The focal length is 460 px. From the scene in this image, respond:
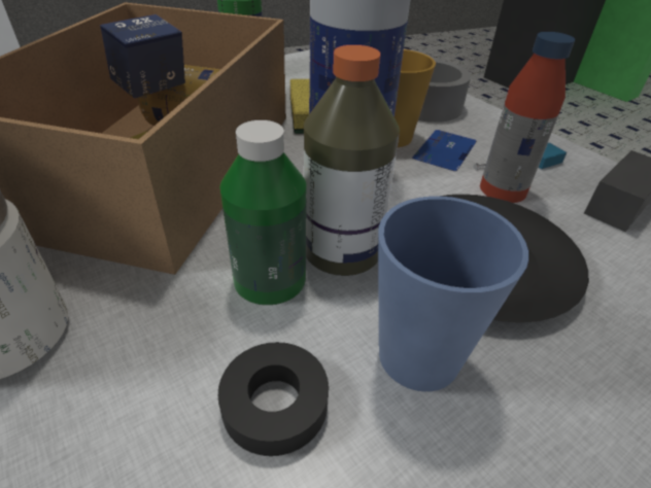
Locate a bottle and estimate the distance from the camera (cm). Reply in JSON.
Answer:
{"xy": [348, 166], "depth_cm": 31.2}

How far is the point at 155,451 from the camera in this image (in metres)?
0.266

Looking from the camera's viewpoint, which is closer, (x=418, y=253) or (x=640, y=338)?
(x=418, y=253)

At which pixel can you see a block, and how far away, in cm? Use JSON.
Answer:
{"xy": [624, 192], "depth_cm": 42.1}

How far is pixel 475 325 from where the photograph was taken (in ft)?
0.808

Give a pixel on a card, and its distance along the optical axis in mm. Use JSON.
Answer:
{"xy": [445, 149], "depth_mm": 546}

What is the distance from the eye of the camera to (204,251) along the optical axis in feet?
1.305

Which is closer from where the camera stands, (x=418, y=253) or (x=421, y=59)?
(x=418, y=253)

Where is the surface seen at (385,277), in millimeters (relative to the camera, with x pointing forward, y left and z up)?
(252, -33, -19)

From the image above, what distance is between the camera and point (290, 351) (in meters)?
0.299

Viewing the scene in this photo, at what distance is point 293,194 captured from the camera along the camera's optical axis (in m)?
0.301

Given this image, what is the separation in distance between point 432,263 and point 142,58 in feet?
1.127

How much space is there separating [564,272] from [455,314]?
0.633 feet

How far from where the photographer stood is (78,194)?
342 millimetres

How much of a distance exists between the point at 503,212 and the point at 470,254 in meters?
0.168

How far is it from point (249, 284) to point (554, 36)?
12.89 inches

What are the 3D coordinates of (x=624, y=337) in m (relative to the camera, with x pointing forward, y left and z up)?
(0.341, -0.224, -0.070)

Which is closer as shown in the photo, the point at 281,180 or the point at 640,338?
the point at 281,180

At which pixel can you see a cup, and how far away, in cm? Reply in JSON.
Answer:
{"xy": [434, 312], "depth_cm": 23.7}

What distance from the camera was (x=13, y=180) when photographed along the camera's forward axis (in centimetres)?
35.0

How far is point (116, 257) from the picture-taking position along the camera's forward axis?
0.380 meters
